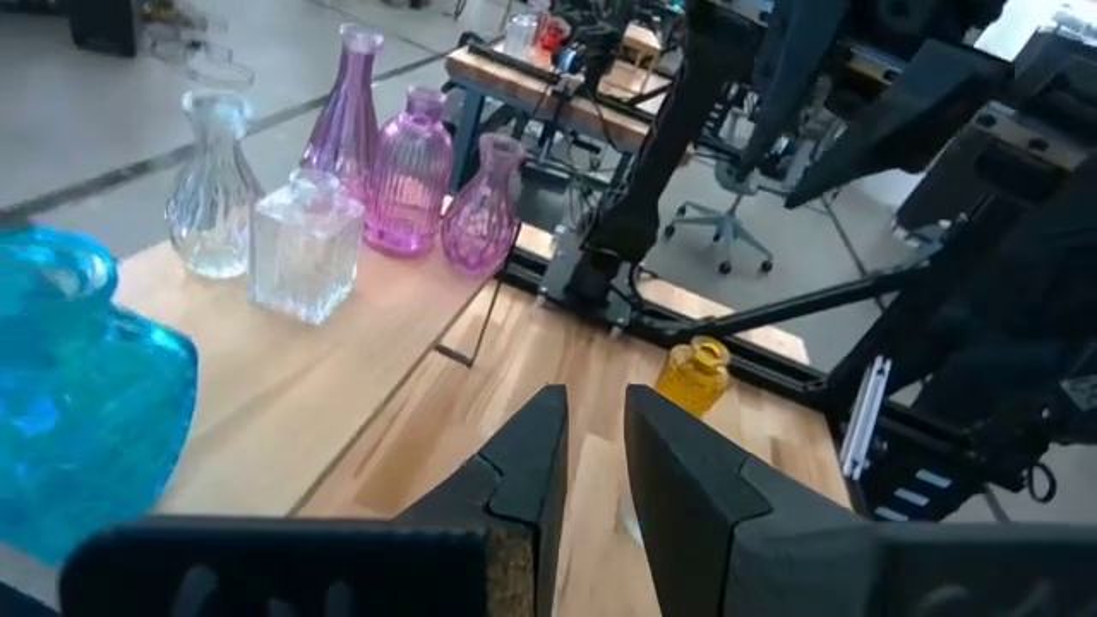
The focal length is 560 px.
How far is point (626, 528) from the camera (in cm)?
49.9
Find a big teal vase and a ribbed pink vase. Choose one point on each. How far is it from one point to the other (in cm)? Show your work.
Big teal vase: at (96, 367), depth: about 18.1 cm
Ribbed pink vase: at (413, 163), depth: about 42.0 cm
Gap in the image plane: about 13.9 cm
Depth gap = 42.0 - 18.1 = 23.9 cm
Straight-line distance = sqrt(gap in the image plane^2 + depth gap^2) = sqrt(13.9^2 + 23.9^2) = 27.6 cm
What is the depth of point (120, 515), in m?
0.218
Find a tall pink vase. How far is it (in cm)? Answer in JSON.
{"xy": [340, 148], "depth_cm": 44.0}
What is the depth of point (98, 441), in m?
0.184
